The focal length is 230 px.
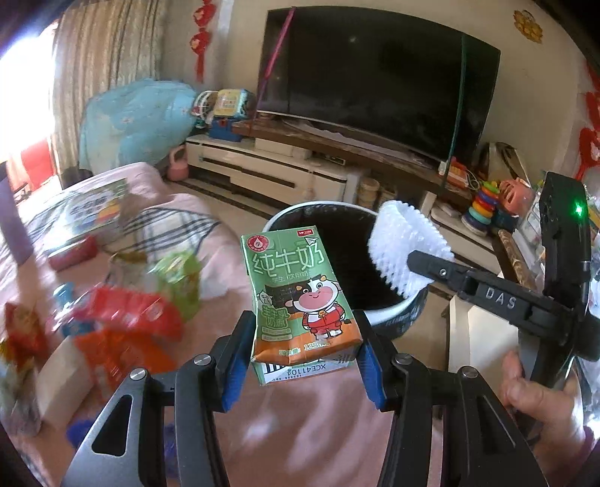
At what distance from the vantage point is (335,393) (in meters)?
0.16

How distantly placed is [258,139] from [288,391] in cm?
122.8

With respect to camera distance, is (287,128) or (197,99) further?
(197,99)

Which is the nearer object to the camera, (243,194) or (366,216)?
(366,216)

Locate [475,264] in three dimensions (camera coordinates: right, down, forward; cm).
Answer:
(78.5, 3.5, 84.2)

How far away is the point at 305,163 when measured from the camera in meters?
1.06

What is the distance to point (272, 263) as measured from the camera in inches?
4.53

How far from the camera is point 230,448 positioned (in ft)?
0.39

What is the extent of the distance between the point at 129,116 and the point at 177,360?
1788mm

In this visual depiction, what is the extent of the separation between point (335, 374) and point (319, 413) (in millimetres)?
37

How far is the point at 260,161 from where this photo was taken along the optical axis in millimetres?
1135

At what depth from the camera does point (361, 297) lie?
278 millimetres

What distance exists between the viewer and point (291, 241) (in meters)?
0.12

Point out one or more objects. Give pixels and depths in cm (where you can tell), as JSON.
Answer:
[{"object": "green milk carton", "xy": [300, 296], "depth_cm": 10.5}, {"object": "dark television", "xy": [379, 79], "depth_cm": 81.9}, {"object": "pink blanket", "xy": [210, 240], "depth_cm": 27.4}, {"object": "black trash bin", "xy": [339, 262]}]

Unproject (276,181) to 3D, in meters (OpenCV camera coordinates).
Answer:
(-0.144, -0.393, 1.160)

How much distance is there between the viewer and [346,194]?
1040mm

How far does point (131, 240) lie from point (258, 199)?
110.0 cm
